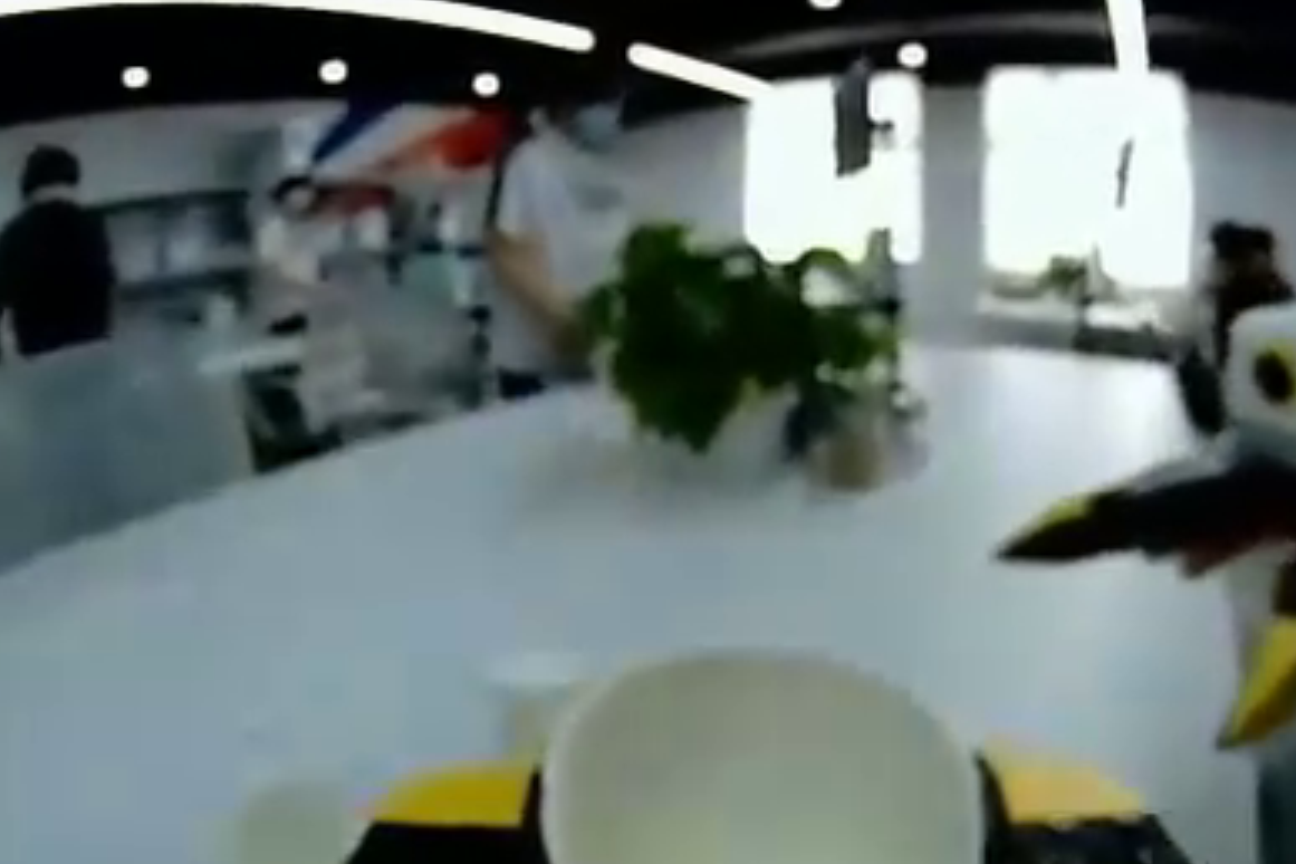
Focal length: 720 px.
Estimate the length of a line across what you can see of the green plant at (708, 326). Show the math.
Actual span ~ 30.3 cm
Edges: (608, 358), (854, 280)
Span in pixels = sqrt((854 - 608)**2 + (358 - 280)**2) = 258 px
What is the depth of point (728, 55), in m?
5.077
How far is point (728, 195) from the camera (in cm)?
596.7
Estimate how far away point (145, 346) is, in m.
3.315
